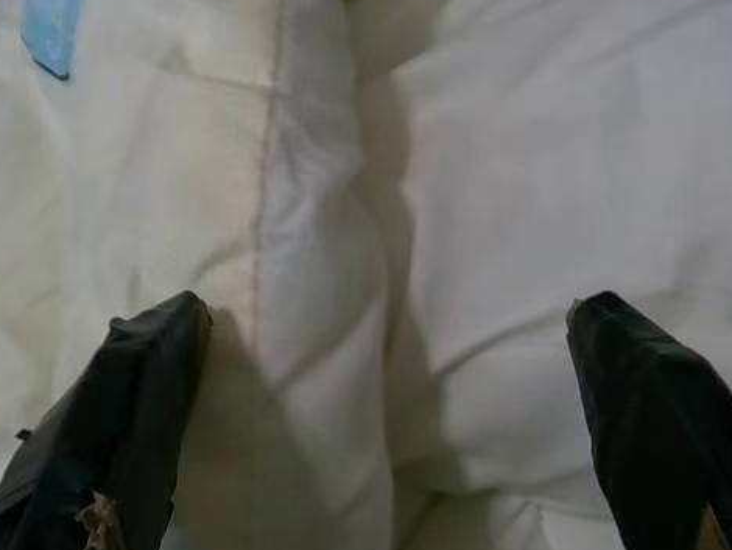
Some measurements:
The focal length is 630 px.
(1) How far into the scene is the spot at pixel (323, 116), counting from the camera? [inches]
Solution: approximately 5.5 inches
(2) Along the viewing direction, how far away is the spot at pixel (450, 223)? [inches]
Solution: approximately 6.9 inches
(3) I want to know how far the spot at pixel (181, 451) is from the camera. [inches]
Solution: approximately 4.1 inches
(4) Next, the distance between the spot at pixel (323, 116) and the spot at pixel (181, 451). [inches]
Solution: approximately 3.0 inches
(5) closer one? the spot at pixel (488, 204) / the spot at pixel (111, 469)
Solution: the spot at pixel (111, 469)
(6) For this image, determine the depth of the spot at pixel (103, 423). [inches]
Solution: approximately 2.9 inches
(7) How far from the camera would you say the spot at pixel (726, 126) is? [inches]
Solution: approximately 6.6 inches
